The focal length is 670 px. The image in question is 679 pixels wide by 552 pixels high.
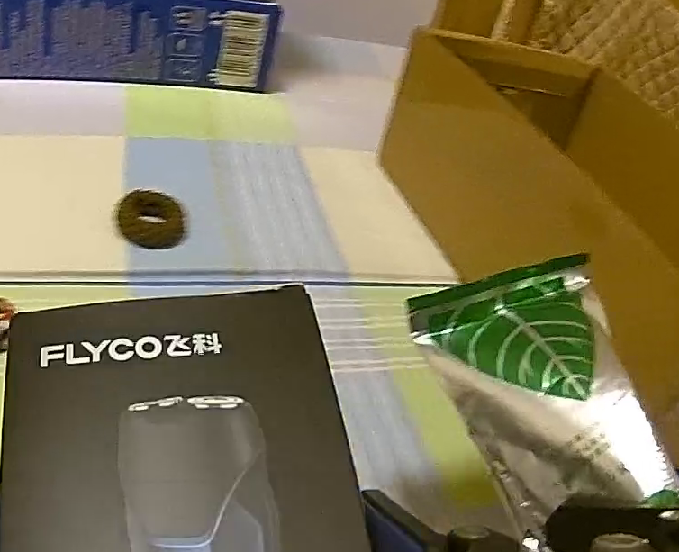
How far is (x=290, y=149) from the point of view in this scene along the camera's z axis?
0.556 m

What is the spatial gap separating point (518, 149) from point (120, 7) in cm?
35.6

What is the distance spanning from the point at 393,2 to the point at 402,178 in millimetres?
530

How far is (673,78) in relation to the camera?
0.934m

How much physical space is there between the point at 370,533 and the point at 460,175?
36.8cm

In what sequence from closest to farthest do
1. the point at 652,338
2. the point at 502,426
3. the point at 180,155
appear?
the point at 502,426, the point at 652,338, the point at 180,155

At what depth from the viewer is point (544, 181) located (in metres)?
0.388

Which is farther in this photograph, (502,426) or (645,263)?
(645,263)

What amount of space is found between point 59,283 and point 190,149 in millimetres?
187

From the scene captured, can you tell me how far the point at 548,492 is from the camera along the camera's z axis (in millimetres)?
211

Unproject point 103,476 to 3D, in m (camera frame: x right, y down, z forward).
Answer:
(-0.047, 0.041, 0.125)

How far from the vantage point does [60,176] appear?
1.465ft

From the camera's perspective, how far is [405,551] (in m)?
0.118

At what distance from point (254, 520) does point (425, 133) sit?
0.417 m

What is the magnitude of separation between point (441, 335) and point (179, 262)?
0.216 m

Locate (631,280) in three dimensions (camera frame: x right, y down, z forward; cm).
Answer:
(15.5, 0.0, 33.0)

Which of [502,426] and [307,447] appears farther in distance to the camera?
[502,426]

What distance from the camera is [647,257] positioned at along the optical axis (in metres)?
0.319

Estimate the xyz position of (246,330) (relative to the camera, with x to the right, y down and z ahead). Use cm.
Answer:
(-2.2, 1.3, 15.8)

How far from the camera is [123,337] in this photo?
0.489 feet

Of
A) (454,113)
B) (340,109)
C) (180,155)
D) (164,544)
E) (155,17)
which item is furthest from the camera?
(340,109)

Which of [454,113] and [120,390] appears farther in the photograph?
[454,113]

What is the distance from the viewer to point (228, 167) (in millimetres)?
511
